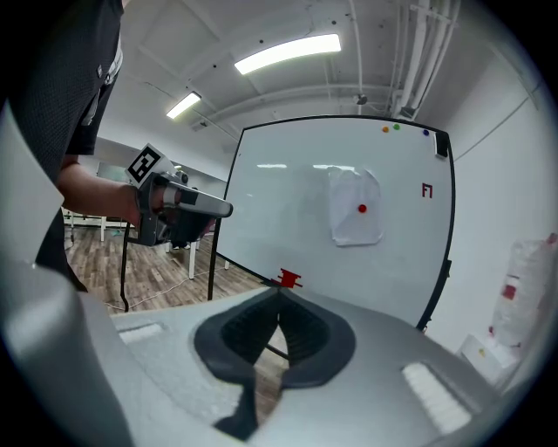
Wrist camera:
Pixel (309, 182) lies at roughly 0.589 m from the camera.
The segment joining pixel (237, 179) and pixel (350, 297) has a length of 0.882 m.
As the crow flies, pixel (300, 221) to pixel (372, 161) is 0.417 m.
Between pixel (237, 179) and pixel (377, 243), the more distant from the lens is pixel (237, 179).
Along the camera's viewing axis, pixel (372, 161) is 0.465 m out.
